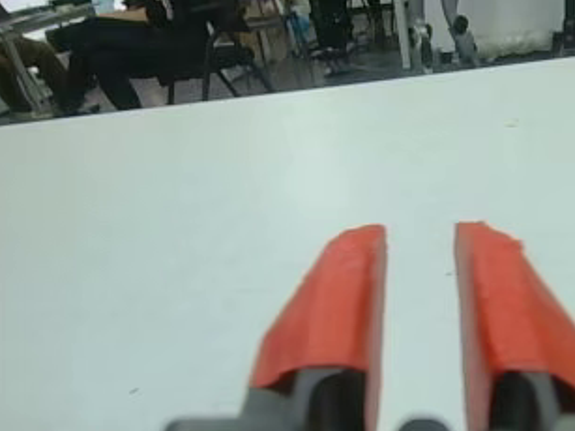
Estimate depth: pixel (377, 34). Roughly is fine. Don't use digits.

Twelve feet.

quick check: pixel (283, 244) or pixel (186, 53) closer to cam?

Pixel (283, 244).

How far apart, point to point, are pixel (377, 34) and pixel (25, 308)? Roughly is fine. Don't use digits.

Twelve feet.

Judging from the image, how far is pixel (283, 244) from pixel (218, 23)? Roughly is fine. Don't use digits.

Nine feet.

what is distance between pixel (201, 40) and pixel (474, 40)
Roughly is fine. Don't use digits.

Five feet.

How far does pixel (218, 23) lie from the point of view of this shot? Roughly is fine. Don't use digits.

Ten feet.

Guess how far pixel (474, 40) is from the lens. Roughly is fine. Don't use digits.

Ten feet.

